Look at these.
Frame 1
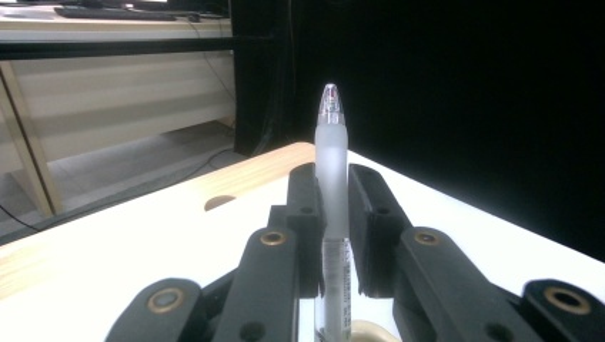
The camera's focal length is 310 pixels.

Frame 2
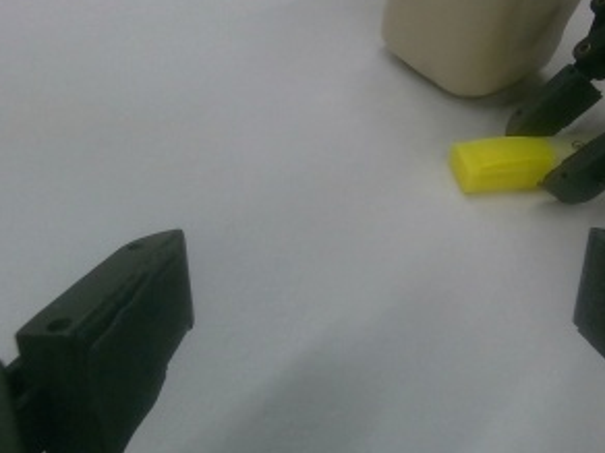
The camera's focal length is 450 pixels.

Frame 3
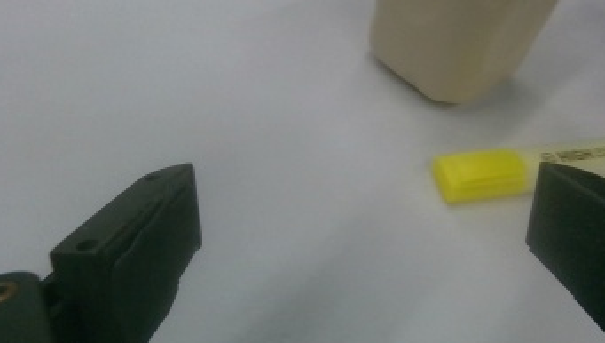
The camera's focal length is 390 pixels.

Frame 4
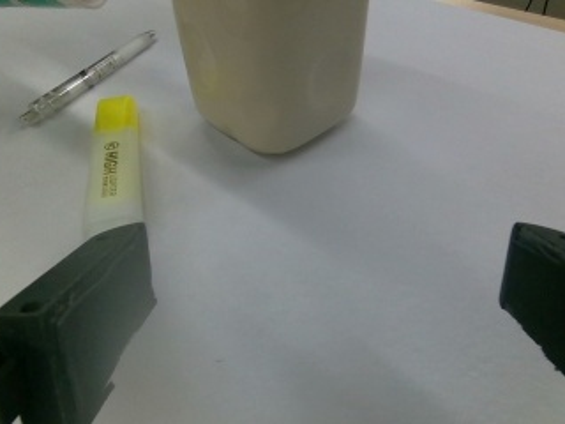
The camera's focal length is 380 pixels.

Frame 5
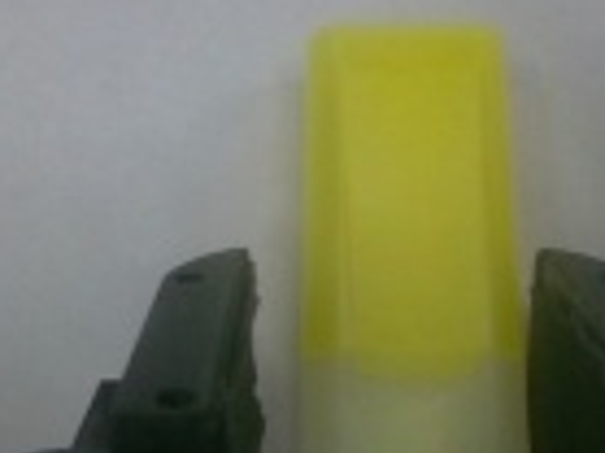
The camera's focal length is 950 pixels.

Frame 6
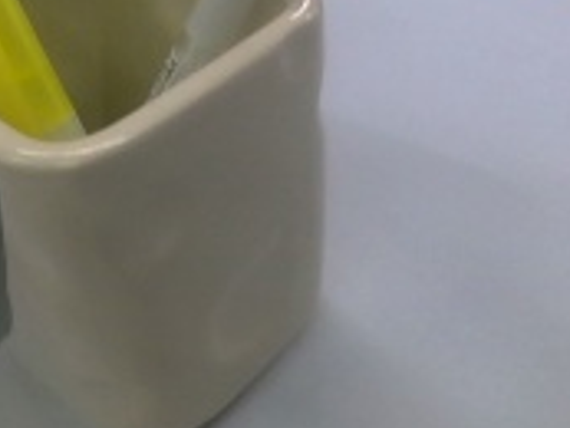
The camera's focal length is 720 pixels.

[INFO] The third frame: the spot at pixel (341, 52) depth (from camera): 25.3 cm
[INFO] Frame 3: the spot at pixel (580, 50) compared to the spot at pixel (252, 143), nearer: The spot at pixel (252, 143)
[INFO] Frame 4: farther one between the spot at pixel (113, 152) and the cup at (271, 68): The spot at pixel (113, 152)
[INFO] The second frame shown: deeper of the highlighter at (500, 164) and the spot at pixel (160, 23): The spot at pixel (160, 23)
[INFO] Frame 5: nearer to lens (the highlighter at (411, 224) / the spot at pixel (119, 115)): The highlighter at (411, 224)
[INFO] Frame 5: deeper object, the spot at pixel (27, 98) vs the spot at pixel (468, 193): The spot at pixel (27, 98)
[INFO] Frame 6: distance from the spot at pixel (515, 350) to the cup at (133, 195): 13.4 cm
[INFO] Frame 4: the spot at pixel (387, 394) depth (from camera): 12.5 cm
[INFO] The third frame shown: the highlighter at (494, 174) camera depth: 17.6 cm
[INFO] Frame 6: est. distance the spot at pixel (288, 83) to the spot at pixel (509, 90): 18.4 cm
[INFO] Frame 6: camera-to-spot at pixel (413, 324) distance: 22.0 cm
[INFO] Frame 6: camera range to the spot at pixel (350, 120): 29.0 cm
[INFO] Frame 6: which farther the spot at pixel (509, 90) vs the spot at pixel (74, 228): The spot at pixel (509, 90)
